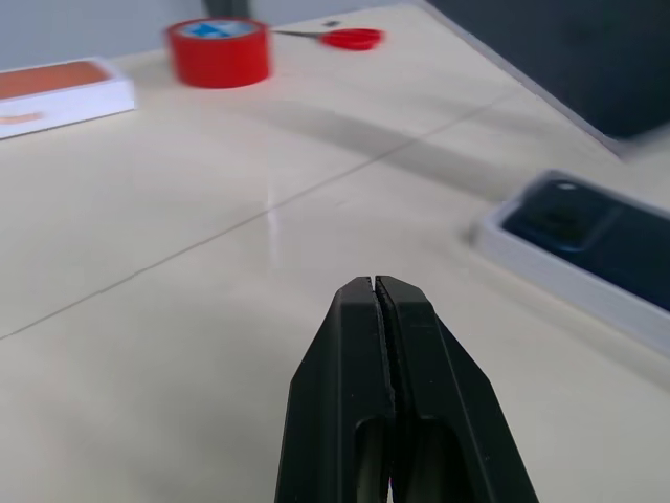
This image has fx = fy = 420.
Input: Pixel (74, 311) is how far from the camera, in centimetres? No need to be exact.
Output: ~20 cm
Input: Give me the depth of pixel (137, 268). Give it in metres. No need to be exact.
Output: ~0.22 m
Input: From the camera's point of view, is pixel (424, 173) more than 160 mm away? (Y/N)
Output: Y
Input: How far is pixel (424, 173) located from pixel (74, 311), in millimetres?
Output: ~233 mm
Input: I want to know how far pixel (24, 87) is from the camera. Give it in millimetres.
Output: ~348 mm
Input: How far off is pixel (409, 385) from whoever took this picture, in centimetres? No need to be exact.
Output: ~6 cm
